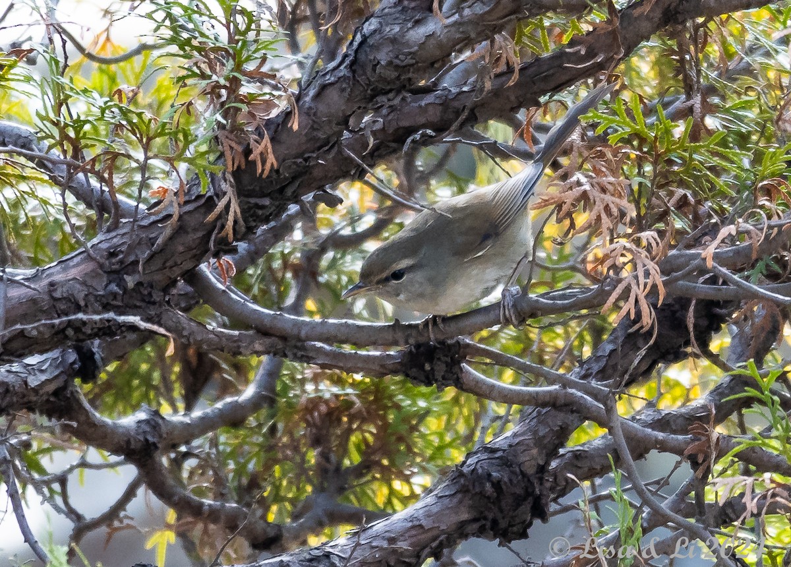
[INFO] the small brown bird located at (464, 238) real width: 42 mm.
